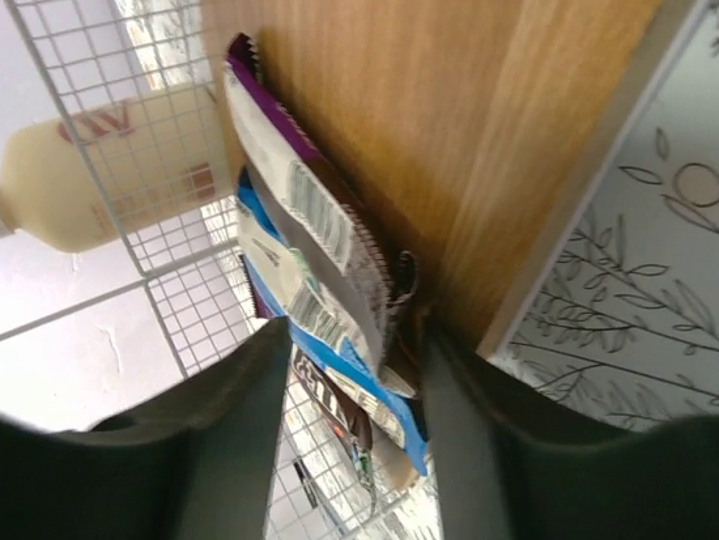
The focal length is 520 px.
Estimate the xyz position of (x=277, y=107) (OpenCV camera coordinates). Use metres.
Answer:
(-0.026, -0.051, 0.160)

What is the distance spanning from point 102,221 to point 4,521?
0.938ft

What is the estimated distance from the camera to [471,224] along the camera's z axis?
113mm

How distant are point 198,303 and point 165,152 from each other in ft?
1.114

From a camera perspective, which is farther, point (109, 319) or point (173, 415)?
point (109, 319)

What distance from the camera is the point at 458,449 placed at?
9.6 cm

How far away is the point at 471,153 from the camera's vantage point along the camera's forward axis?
4.04 inches

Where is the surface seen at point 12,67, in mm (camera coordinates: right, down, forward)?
(-334, -195, 487)

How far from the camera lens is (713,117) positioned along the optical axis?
73mm

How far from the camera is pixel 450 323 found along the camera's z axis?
0.460 ft

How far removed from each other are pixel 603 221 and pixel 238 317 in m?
0.582

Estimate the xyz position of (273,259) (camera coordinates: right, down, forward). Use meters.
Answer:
(-0.034, -0.004, 0.204)

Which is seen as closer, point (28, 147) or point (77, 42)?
point (28, 147)

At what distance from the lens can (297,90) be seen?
0.540 feet

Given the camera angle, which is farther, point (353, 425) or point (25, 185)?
point (25, 185)

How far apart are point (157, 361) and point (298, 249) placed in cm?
50.5

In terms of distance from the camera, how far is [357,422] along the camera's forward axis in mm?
222

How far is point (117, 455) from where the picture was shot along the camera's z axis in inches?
1.82

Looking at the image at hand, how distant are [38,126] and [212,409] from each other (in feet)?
0.912

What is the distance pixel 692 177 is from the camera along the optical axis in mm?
79

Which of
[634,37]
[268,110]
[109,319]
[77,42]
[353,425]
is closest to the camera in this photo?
[634,37]

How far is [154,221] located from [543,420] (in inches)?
11.44

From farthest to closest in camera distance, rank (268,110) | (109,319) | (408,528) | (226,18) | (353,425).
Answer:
(109,319) → (408,528) → (353,425) → (226,18) → (268,110)
